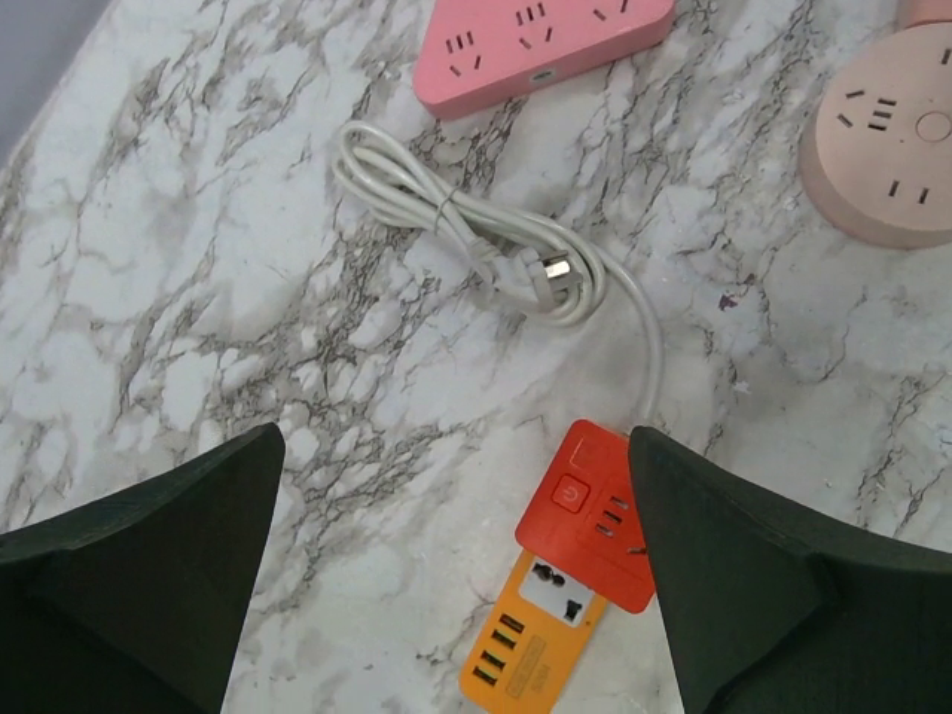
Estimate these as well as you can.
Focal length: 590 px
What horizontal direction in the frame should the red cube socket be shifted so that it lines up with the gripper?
left
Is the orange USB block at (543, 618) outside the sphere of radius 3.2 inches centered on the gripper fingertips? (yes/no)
yes
